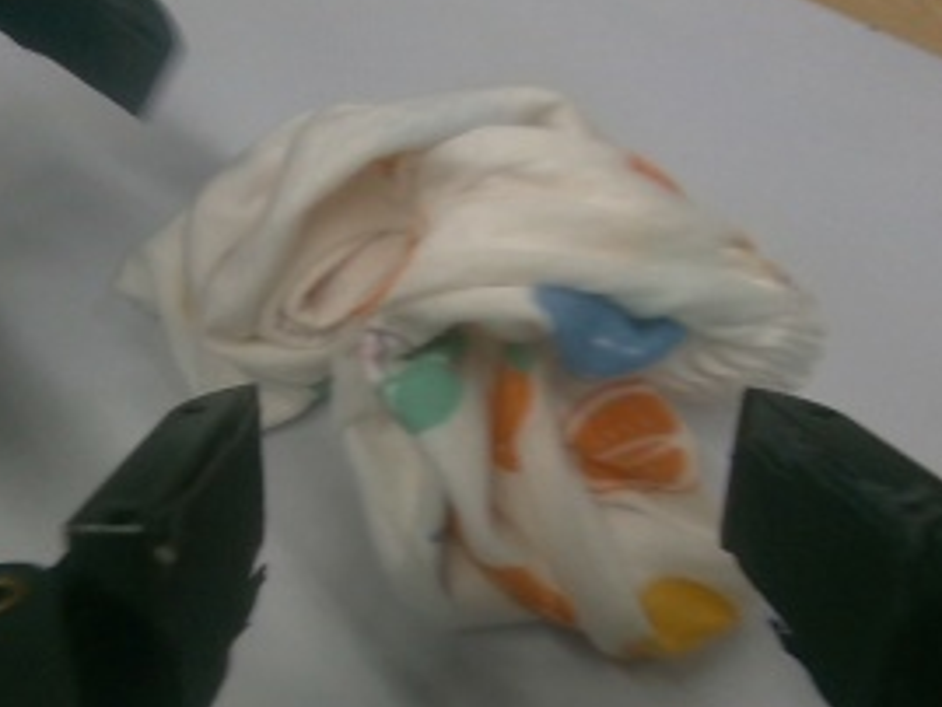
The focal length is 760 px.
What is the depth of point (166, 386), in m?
0.176
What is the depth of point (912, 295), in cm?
20.0
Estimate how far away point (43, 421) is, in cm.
16.9
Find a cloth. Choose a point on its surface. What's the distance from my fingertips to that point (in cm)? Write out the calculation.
Where the fingertips would meet: pixel (479, 442), depth ≈ 11.2 cm
Cloth: pixel (502, 330), depth ≈ 11.8 cm
Forward = object depth − fingertip depth = 11.8 − 11.2 = 0.6 cm
Right of the fingertips ≈ 0.4 cm
Down from the fingertips ≈ -1.7 cm
Distance = √(forward² + right² + down²) = √(0.6² + 0.4² + (-1.7)²) = 1.8 cm
